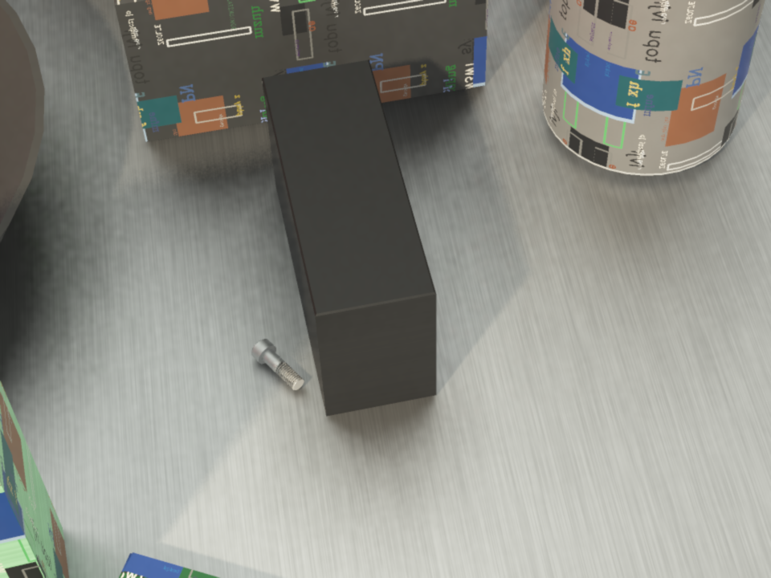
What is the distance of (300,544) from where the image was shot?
47.4 centimetres

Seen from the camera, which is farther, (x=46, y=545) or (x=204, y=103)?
(x=204, y=103)

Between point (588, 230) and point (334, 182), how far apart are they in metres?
0.108

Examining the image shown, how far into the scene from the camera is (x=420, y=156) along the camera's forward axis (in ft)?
1.866

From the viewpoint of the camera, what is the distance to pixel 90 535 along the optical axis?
0.478 metres

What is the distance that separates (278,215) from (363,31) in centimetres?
7.4

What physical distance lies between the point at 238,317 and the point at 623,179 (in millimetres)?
152

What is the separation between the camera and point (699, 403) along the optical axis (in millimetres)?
501

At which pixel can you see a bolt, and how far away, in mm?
[276,363], 508 mm

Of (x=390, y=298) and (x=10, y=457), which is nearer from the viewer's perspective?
(x=10, y=457)

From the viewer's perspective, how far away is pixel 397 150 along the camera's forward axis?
57.1 centimetres

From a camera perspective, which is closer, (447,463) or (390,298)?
(390,298)

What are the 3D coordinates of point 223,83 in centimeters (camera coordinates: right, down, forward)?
(-6.0, -7.6, 56.0)

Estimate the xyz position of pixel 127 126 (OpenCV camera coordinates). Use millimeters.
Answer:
(-99, -63, 582)

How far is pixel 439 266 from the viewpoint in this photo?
1.764 feet

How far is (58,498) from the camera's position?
48.6 centimetres

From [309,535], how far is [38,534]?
0.091 m

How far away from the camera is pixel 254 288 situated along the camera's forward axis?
53.4cm
